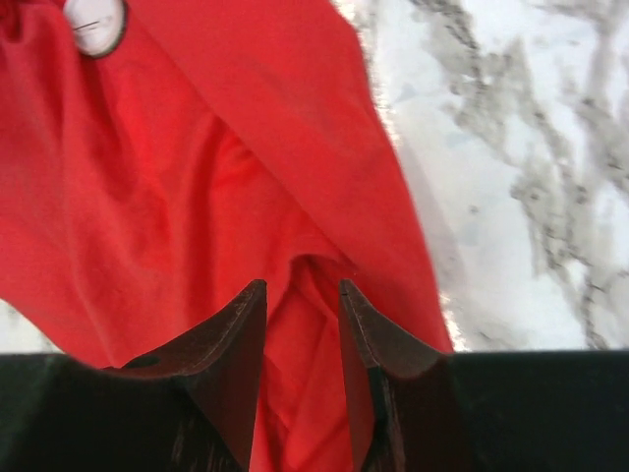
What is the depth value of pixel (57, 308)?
It's about 24.6 cm away.
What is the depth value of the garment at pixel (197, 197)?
It's about 20.5 cm away.
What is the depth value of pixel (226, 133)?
It's about 20.1 cm away.
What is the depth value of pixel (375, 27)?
It's about 19.7 cm away.
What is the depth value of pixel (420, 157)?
It's about 20.2 cm away.
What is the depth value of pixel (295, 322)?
It's about 20.5 cm away.
